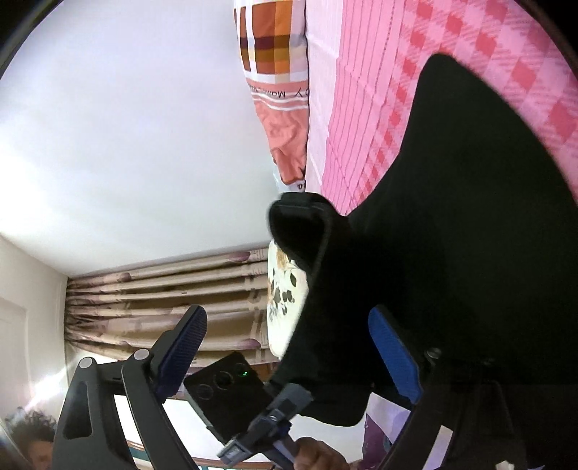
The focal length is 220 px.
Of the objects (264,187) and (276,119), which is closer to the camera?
(276,119)

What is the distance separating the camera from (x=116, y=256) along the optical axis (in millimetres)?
1159

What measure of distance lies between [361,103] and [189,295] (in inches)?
53.15

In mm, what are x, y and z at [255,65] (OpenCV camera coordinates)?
(-68, -371, 348)

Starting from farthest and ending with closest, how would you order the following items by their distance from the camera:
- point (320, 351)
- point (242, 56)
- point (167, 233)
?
point (167, 233) → point (242, 56) → point (320, 351)

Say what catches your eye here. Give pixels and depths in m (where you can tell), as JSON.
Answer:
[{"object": "curtain", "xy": [163, 300], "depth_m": 1.248}, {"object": "pants", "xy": [452, 235]}]

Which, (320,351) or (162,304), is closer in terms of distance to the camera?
(320,351)

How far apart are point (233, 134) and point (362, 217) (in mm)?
595

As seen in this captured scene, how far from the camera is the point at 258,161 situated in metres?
0.78

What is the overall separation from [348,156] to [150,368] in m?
0.30

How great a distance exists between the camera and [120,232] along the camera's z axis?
37.96 inches

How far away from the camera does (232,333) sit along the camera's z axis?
3.945 ft

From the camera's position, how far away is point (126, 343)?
1.10m

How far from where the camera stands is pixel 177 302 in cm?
124.1

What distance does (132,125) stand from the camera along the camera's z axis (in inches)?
19.47

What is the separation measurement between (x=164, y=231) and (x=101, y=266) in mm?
810

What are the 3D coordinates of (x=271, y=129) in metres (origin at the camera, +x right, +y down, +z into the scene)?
(-0.046, -0.305, 0.535)

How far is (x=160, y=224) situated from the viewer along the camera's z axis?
1.00 meters
